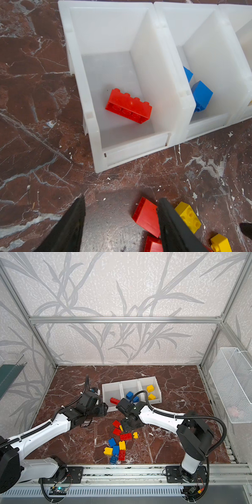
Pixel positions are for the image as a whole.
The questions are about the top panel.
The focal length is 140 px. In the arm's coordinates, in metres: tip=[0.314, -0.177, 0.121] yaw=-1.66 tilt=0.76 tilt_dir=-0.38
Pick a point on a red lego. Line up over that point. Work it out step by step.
Red lego: at (128, 106)
Going straight down, the gripper lands at: (98, 185)
Gap right in the picture ~ 0.035 m
Gap up in the picture ~ 0.101 m
Picture right, in the arm's axes = (cos(yaw), sin(yaw)) = (cos(-1.66), sin(-1.66)) = (-0.089, -0.996)
Picture up, in the arm's axes = (-sin(yaw), cos(yaw)) = (0.996, -0.089)
Move = gap right * picture right + gap up * picture up = 0.035 * (-0.089, -0.996) + 0.101 * (0.996, -0.089) = (0.097, -0.044) m
New position = tip + move = (0.314, -0.177) + (0.097, -0.044) = (0.411, -0.221) m
Distance to move = sqrt(0.097**2 + (-0.044)**2) = 0.107 m
Lined up to begin with (within 0.02 m)? 0.107 >= 0.02, so no
